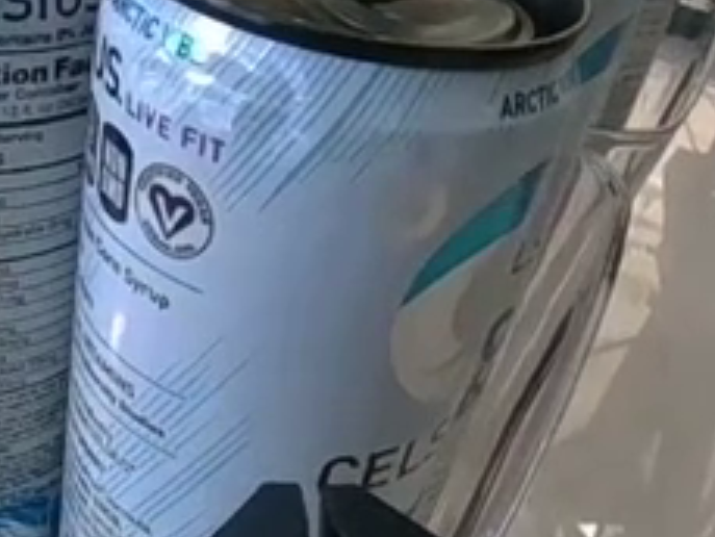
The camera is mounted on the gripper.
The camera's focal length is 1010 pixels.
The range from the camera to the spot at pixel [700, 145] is 51.3 cm.
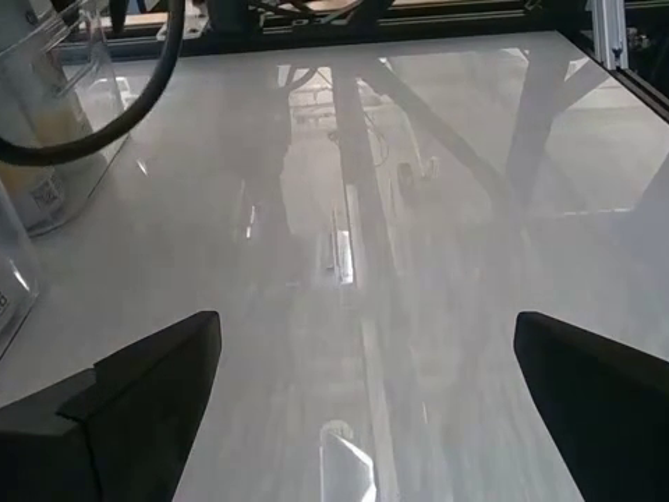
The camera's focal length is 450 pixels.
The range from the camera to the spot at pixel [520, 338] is 10.7 cm.
